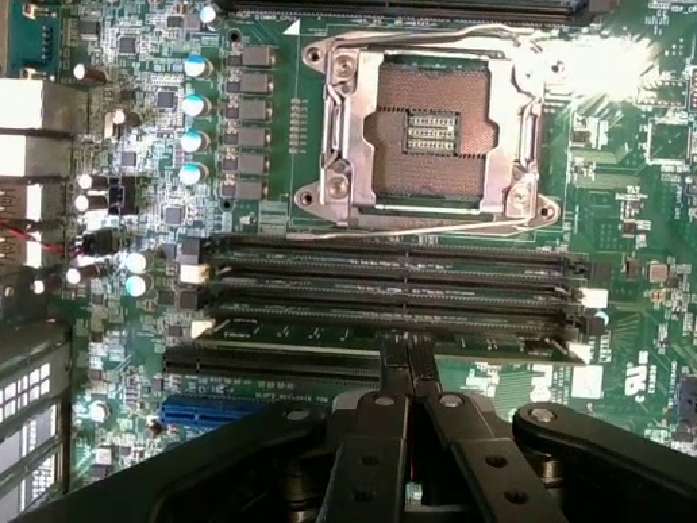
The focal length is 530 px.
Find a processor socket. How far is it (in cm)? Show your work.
Position in the image: (432, 114)
Edge pixels: (324, 129), (538, 129)
Size in pixels = 538 - 324 = 214 px
Actual size: about 8.1 cm
Depth = focal length * actual size / size in pixels = 530 * 8.1 / 214 = 20.1 cm
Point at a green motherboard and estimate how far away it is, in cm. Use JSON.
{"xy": [658, 111], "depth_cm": 20.2}
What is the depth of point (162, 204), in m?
0.213
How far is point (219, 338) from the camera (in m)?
0.192
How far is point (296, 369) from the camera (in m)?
0.203
